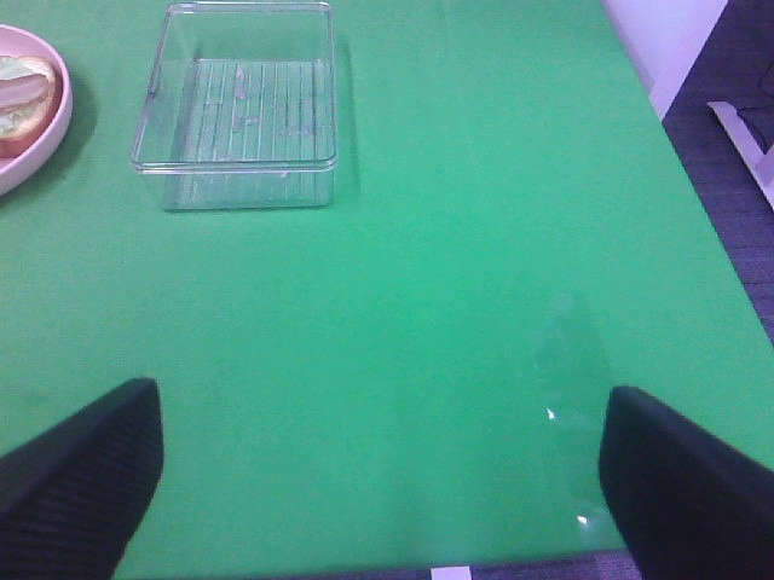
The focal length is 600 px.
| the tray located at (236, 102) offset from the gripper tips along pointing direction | 41.0 cm |
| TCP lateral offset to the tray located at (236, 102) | left: 11.4 cm |
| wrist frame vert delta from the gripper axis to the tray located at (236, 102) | up: 2.3 cm |
